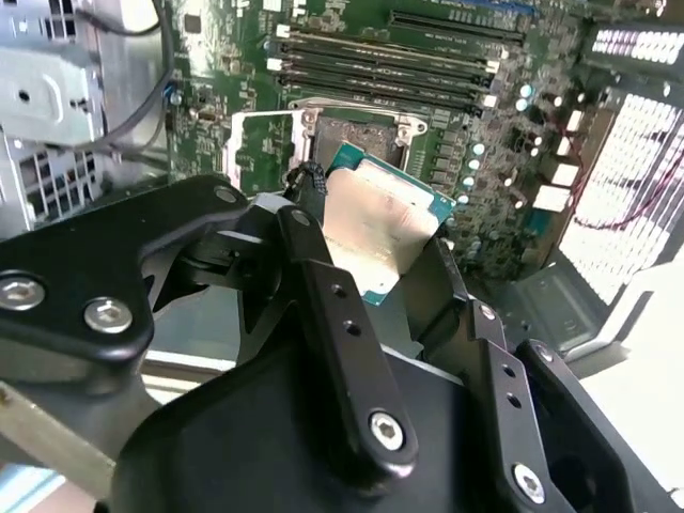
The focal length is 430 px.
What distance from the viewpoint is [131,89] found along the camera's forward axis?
12.69 inches

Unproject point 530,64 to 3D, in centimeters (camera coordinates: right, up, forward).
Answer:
(13.2, 13.1, 29.1)

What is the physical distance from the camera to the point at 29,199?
274 millimetres

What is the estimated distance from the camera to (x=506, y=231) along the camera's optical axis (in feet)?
1.17

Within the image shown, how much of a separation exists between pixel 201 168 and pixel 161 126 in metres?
0.05

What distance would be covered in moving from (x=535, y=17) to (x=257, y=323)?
11.27 inches

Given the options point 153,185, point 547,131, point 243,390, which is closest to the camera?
point 243,390

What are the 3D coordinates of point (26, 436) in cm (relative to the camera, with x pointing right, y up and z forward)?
(-4.6, -2.7, 6.2)

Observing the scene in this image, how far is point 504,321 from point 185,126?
285 mm

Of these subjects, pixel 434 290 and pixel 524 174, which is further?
pixel 524 174

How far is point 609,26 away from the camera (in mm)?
259

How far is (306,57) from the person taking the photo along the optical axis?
0.953ft

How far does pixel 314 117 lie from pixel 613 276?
0.726 feet

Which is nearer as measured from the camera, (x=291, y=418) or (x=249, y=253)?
(x=291, y=418)

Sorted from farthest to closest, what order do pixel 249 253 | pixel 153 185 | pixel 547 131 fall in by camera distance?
pixel 153 185
pixel 547 131
pixel 249 253

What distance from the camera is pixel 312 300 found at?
0.275 feet

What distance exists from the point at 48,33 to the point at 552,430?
13.65 inches

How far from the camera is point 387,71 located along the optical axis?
0.966 feet

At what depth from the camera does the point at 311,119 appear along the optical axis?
0.31 meters

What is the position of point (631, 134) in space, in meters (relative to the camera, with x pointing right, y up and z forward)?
(0.176, 0.072, 0.254)

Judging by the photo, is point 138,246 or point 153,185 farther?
point 153,185

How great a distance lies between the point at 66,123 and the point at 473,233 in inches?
11.78

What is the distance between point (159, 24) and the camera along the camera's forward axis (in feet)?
0.92
